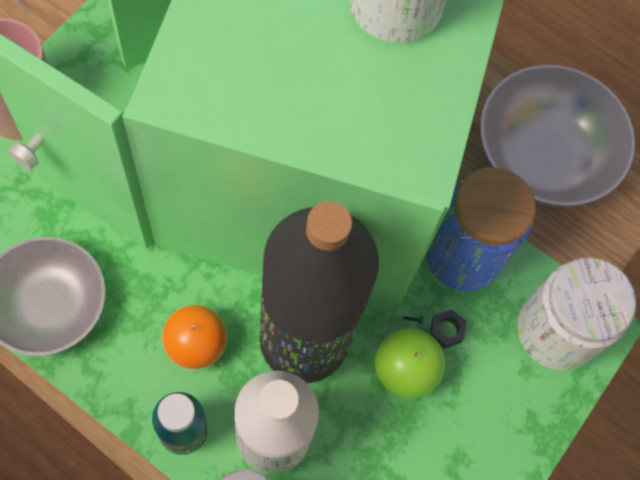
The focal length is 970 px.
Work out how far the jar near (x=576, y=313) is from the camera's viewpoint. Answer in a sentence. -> I'd estimate 33.7 in.
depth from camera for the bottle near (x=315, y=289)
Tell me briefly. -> Estimated at 27.5 in.
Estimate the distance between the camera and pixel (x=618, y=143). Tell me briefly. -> Approximately 39.9 in.
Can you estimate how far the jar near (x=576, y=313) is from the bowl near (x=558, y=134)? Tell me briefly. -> About 10.3 in, straight-line.
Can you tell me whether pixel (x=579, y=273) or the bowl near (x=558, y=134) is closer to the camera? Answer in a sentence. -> Pretty sure it's pixel (x=579, y=273).
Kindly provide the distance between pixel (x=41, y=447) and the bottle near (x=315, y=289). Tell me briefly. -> About 37.9 in.
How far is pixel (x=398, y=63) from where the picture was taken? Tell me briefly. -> Approximately 29.6 in.
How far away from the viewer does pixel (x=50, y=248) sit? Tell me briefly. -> Looks like 37.0 in.
